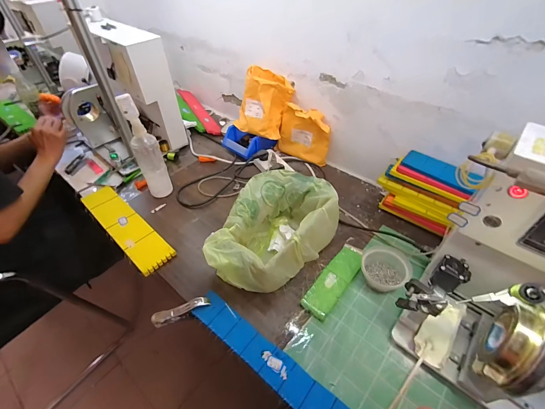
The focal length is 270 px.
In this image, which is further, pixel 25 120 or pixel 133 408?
pixel 25 120

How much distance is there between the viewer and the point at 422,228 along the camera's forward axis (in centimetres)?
65.9

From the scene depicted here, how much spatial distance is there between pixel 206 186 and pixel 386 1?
0.62 meters

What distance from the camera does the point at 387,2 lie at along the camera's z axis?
562 mm

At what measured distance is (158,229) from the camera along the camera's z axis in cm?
68.6

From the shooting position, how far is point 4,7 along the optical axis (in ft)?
3.33

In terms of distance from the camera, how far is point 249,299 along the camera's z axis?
0.57 metres

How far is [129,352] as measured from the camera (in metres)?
1.09

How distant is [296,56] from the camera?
2.458ft

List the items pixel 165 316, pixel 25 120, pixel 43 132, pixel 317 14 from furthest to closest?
pixel 25 120
pixel 43 132
pixel 317 14
pixel 165 316

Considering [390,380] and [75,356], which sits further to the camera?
[75,356]

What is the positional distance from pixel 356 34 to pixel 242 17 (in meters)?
0.37

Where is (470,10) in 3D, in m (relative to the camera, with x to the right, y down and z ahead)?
(0.370, -0.363, 0.504)

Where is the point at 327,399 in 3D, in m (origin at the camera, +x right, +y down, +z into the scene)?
(0.088, 0.314, 0.433)

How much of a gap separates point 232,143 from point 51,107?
59.9cm

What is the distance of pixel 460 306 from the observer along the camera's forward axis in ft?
1.61

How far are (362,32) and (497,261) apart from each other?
0.54 metres

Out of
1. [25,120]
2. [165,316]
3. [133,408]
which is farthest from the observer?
[25,120]

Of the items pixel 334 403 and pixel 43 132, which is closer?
pixel 334 403

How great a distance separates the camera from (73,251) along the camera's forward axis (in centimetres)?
86.4

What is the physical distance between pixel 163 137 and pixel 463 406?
3.204ft

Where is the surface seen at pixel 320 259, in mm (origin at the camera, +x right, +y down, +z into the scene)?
(110, 126, 619)

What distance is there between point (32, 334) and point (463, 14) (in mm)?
1794
